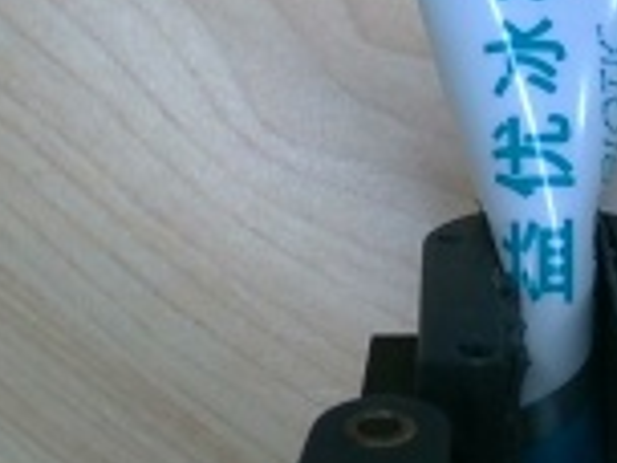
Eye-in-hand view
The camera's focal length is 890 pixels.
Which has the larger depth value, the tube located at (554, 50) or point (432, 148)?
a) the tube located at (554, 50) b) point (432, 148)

b)

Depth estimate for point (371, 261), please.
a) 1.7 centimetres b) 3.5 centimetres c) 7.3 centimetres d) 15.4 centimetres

d)

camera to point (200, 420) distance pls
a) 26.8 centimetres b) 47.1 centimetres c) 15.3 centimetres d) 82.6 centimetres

c)

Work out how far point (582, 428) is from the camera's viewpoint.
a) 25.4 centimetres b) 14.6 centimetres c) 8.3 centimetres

c)

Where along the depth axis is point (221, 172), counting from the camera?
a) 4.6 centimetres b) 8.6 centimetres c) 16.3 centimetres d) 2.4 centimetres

c)

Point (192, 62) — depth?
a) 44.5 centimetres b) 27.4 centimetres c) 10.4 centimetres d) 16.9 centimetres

d)

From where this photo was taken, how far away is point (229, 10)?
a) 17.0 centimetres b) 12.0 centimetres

a)

